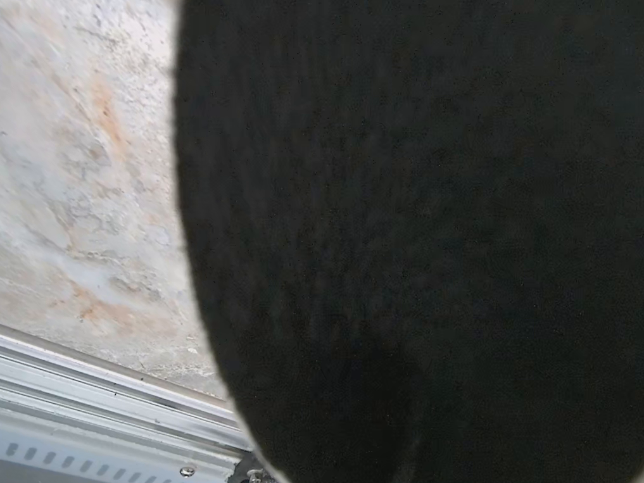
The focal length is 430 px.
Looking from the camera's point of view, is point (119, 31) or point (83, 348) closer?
point (119, 31)

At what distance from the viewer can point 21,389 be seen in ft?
0.893

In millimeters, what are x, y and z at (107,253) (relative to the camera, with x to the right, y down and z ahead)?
(-93, 5, 209)

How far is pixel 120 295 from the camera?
0.741 feet

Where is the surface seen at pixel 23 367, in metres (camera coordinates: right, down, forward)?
(-0.159, 0.064, 0.261)

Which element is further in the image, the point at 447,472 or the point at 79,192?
the point at 79,192

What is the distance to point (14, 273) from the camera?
8.70 inches

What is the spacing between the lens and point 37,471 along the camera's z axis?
0.330 metres

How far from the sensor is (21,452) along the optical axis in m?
0.316

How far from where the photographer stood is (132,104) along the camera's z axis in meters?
0.166

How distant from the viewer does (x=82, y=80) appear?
0.533ft

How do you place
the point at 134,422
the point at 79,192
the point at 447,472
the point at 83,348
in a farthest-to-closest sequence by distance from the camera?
the point at 134,422 > the point at 83,348 > the point at 79,192 > the point at 447,472

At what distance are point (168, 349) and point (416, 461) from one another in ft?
0.634

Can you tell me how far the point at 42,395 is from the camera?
0.903 feet

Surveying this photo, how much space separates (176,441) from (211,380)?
71 millimetres

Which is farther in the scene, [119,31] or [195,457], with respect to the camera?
[195,457]

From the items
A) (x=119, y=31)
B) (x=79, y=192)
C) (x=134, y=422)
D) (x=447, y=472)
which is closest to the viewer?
(x=447, y=472)

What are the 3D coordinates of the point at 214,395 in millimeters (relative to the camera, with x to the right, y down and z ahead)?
(-63, 89, 277)

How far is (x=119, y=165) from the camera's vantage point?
182 mm

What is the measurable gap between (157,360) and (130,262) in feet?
0.228

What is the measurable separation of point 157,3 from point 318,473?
0.137 metres

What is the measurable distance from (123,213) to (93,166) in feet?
0.070

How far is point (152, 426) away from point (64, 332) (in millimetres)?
87
